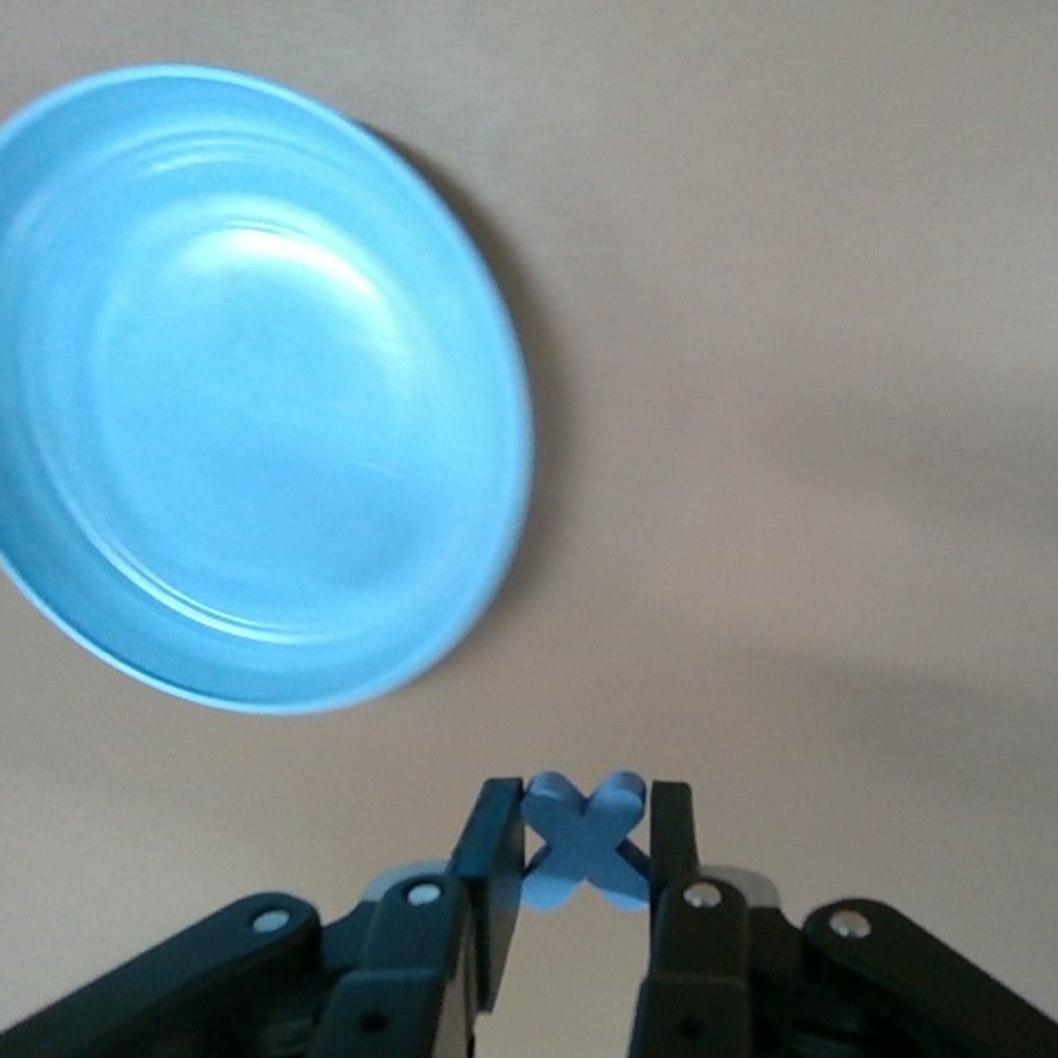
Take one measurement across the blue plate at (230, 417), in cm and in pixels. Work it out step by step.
Physical span: about 19.6 cm
Opposite edges: (228, 73), (228, 706)
Span in pixels = 706 - 73 = 633 px
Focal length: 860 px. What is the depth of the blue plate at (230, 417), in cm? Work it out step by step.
Distance = focal length * physical span / span in pixels = 860 * 19.6 / 633 = 26.6 cm
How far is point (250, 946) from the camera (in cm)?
10.4
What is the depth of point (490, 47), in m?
0.24
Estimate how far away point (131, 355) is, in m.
0.28
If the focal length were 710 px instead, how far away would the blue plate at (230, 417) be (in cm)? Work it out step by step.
Distance = focal length * physical span / span in pixels = 710 * 19.6 / 633 = 22.0 cm
